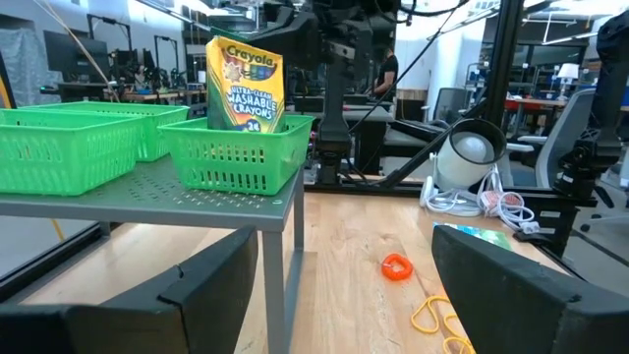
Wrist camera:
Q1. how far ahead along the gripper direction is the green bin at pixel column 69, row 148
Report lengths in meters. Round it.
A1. Still 0.13 meters.

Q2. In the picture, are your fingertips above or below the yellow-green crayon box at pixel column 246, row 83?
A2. In the picture, the fingertips are below the yellow-green crayon box at pixel column 246, row 83.

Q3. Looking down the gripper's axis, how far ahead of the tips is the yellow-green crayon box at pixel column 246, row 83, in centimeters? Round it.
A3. Approximately 22 centimeters.

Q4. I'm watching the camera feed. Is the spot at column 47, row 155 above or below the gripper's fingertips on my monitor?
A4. The spot at column 47, row 155 appears above the gripper's fingertips in the frame.

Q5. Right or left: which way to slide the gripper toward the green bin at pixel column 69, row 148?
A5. Left, I think.

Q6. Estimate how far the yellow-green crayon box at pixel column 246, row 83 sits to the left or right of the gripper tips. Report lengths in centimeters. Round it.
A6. Probably 8 centimeters to the left.

